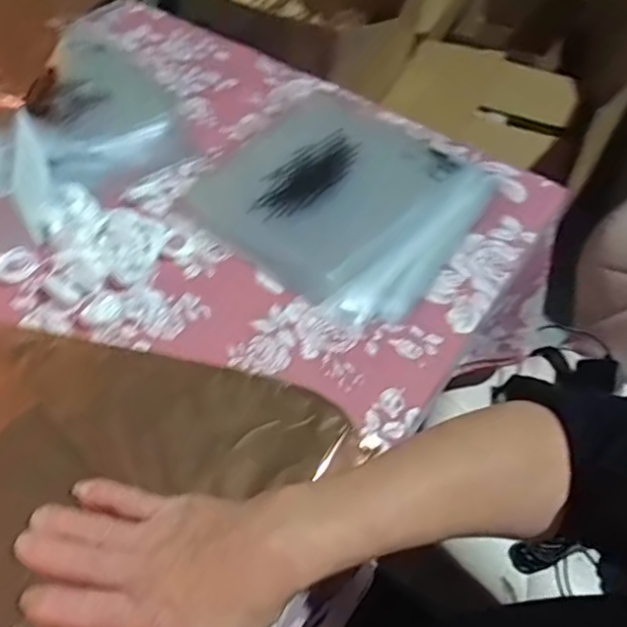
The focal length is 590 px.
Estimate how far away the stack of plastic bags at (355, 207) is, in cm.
56.2
